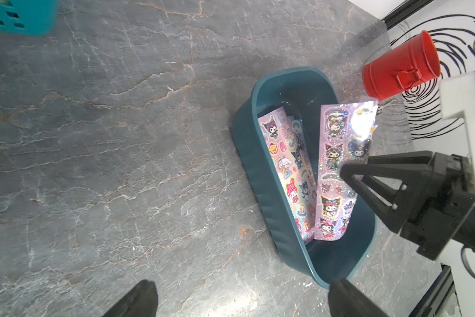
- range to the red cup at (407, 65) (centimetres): 41.9
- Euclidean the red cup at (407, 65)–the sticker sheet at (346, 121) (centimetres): 33.3
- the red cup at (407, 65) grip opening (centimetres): 8.6
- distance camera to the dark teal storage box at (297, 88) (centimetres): 30.1
